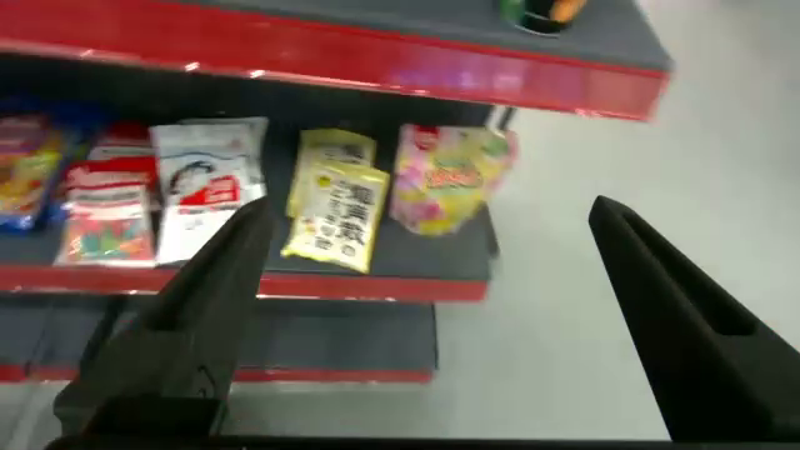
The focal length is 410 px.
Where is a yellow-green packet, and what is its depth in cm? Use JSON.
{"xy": [451, 175], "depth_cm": 60.3}
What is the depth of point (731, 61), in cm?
201.8
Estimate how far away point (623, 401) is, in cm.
117.0
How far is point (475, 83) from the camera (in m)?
0.31
